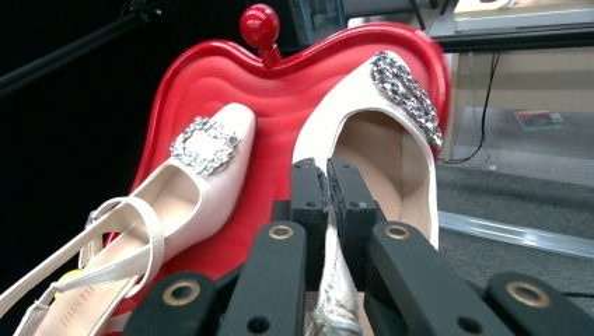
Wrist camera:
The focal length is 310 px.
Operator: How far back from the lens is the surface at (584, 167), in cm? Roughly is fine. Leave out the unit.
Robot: 136
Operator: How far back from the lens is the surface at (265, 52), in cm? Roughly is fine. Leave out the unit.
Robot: 26
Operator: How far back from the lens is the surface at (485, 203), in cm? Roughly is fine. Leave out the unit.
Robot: 135
